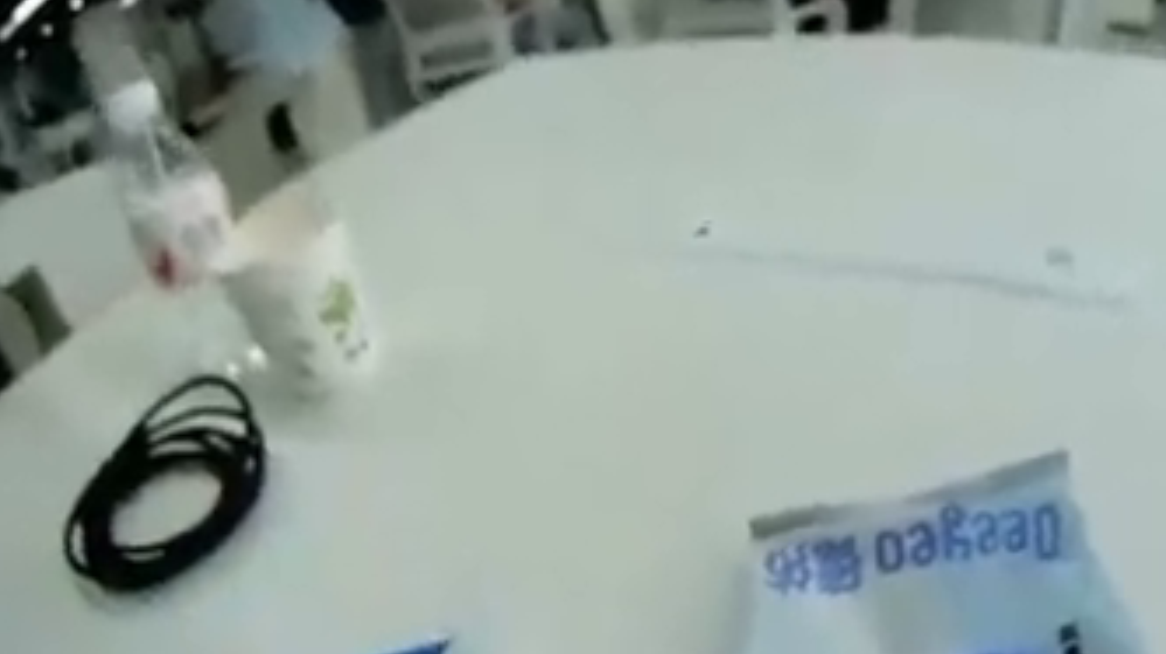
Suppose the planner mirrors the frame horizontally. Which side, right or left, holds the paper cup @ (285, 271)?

right

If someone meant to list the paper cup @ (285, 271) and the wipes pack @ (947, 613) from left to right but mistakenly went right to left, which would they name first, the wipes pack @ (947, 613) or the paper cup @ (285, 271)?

the wipes pack

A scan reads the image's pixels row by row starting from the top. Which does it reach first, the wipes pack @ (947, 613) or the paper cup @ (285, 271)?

the paper cup

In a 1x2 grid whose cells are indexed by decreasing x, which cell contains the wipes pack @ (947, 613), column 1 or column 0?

column 0

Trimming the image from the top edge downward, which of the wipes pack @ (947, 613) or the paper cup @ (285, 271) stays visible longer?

the wipes pack

